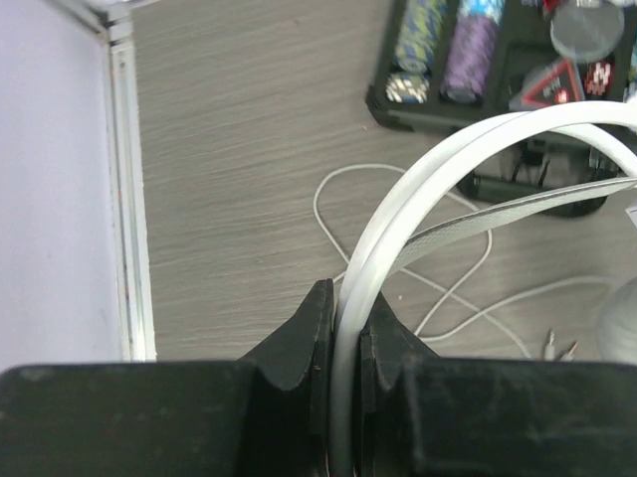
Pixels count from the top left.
Quick one: the point at (48, 114) nearer the lens than the point at (457, 115)? Yes or no? no
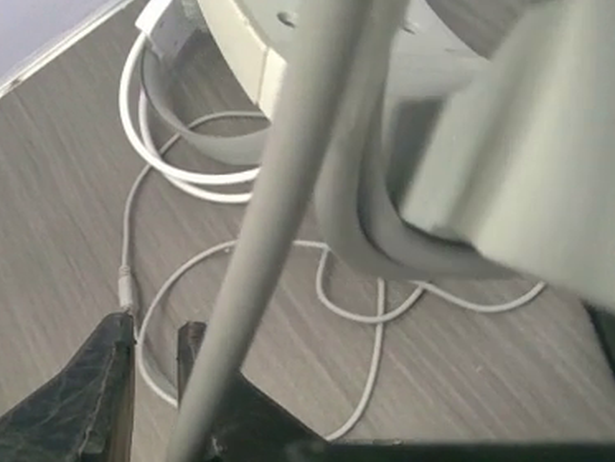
Quick one: the point at (195, 91) nearer the lens than the point at (261, 423)? Yes or no? no
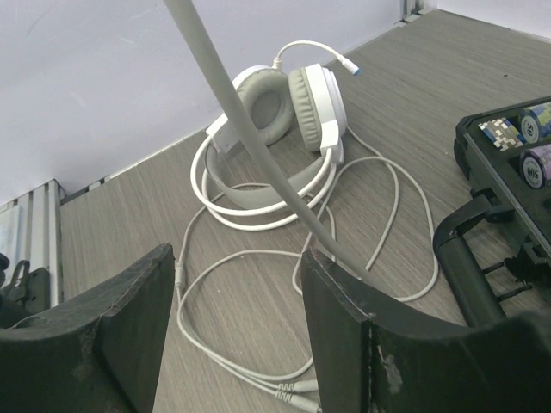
Quick one: the point at (141, 396) nearer the lens than the point at (538, 83)? Yes or no? yes
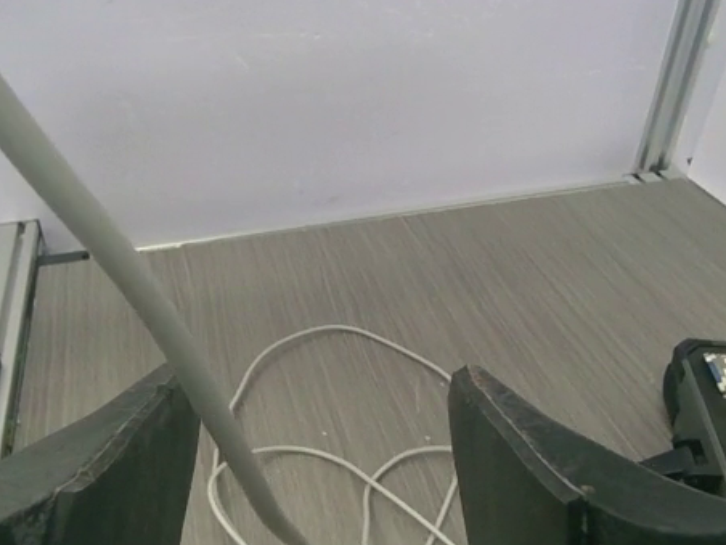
Quick one: the point at (710, 309) nearer the lens than the point at (130, 209)? Yes or no? yes
